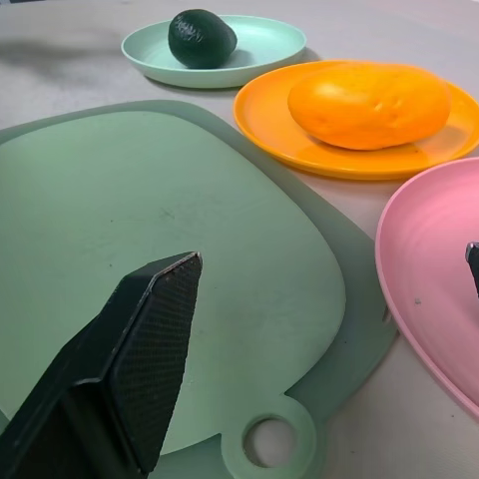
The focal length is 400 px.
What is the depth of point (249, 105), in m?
0.32
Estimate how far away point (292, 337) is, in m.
0.17
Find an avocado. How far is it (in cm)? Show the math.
Pixel: (204, 40)
Opposite edges: (180, 61), (219, 18)
Span in the image = √((219 - 180)² + (61 - 18)²) = 58 px
Physical span ≈ 5.5 cm
Distance from the camera = focal length · physical span / span in the image = 400 · 5.5 / 58 = 37.9 cm
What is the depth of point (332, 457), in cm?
14.1
